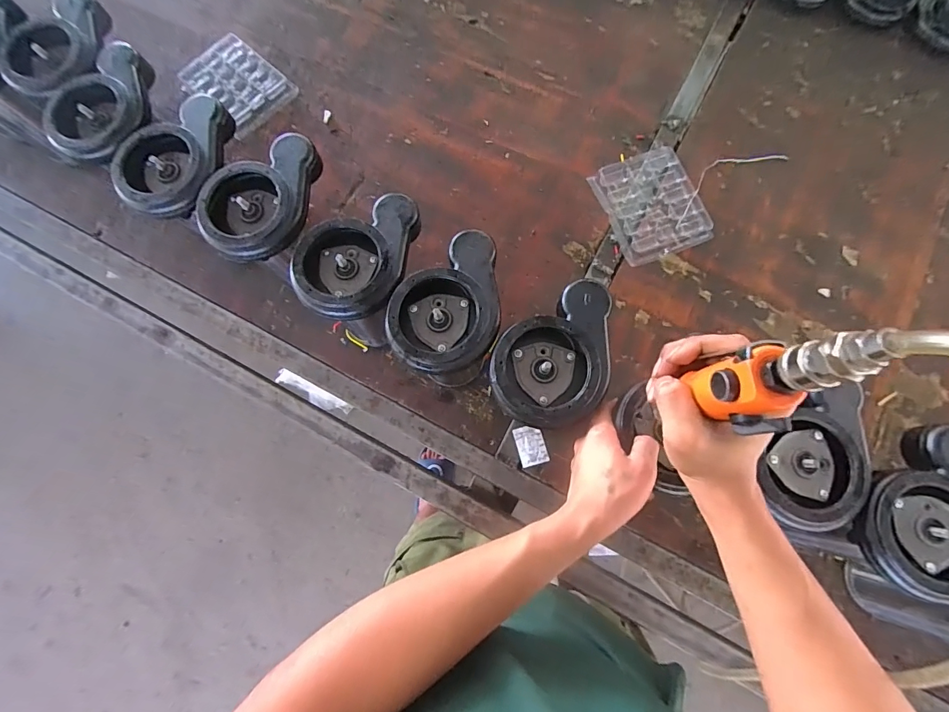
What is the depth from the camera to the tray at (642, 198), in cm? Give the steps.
Opposite edges: (631, 156), (676, 253)
Actual size parallel to the image plane ≈ 17.1 cm
Size in pixels = √((676 - 631)² + (253 - 156)²) = 107 px
Focal length ≈ 410 px
Depth = focal length × actual size / size in pixels = 410 × 17.1 / 107 = 65.5 cm
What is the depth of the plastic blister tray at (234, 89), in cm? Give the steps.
Opposite edges: (199, 55), (271, 116)
Actual size parallel to the image plane ≈ 17.1 cm
Size in pixels = √((271 - 199)² + (116 - 55)²) = 94 px
Depth = focal length × actual size / size in pixels = 410 × 17.1 / 94 = 74.6 cm
